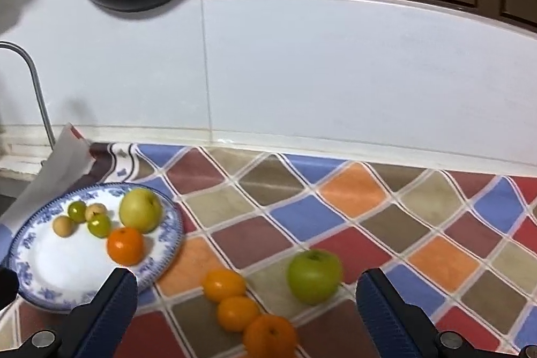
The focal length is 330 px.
Input: Which is farther from the spot the photo was taken from, the plate at 61,273 or the green apple at 315,273?
Output: The plate.
Input: Grasp planning: width of the green apple at 315,273 in inches?
Output: 1.9 inches.
Input: How far off is the green round fruit at 76,208 from whoever took this picture in inches?
Output: 14.7 inches.
Input: Measure the green apple at 315,273 to the plate at 61,273, straight line. (Unit: inches)
Output: 10.3 inches.
